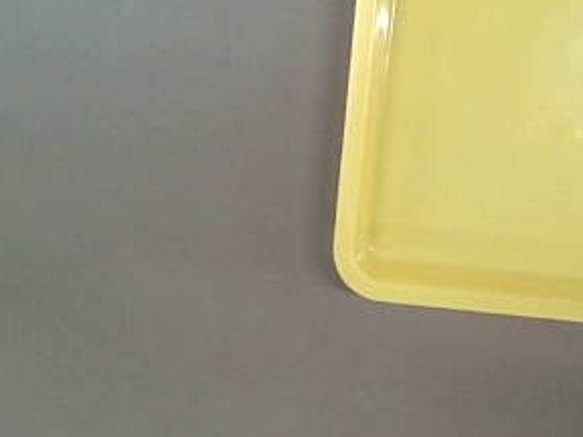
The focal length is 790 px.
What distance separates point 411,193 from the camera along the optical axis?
56.7 cm

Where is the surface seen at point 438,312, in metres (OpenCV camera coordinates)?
(0.111, 0.070, 0.581)

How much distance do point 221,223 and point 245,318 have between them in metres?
0.075

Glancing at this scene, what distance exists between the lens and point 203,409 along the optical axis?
622 millimetres

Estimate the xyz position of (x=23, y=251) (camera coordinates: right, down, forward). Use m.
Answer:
(-0.197, 0.024, 0.618)

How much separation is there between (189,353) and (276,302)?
7.8cm

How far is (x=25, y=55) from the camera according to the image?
23.21 inches

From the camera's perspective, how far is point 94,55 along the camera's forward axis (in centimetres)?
58.2

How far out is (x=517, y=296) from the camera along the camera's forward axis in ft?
1.807

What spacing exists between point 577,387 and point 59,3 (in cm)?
47.5

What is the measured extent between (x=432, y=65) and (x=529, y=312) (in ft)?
0.625

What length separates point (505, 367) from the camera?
0.582 meters

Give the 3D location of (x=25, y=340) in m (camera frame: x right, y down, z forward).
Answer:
(-0.200, 0.093, 0.631)

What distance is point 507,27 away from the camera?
1.758 feet

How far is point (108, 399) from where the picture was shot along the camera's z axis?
0.631m

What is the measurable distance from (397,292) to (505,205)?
10.1 centimetres

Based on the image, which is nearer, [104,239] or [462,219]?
[462,219]

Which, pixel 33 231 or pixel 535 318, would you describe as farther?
pixel 33 231

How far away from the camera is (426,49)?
547 mm

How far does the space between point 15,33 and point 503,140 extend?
360 mm
